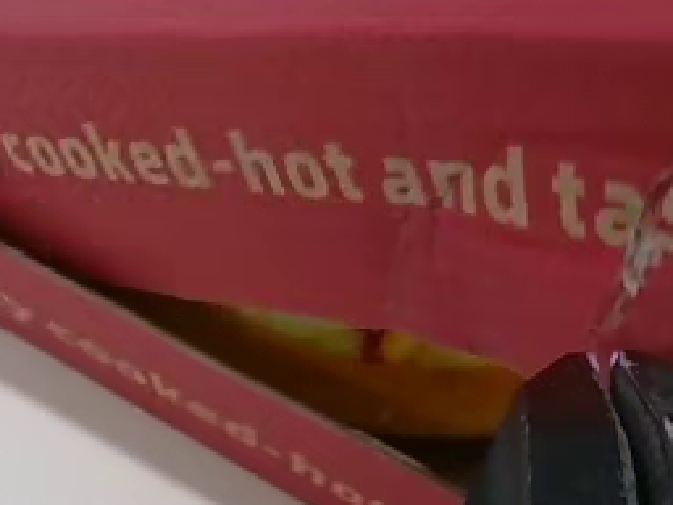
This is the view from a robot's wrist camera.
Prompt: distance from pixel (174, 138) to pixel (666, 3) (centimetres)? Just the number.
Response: 6.9

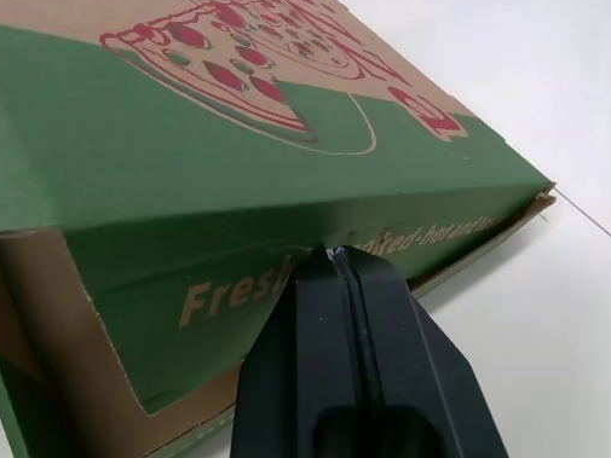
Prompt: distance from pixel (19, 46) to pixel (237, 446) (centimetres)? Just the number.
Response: 7.1

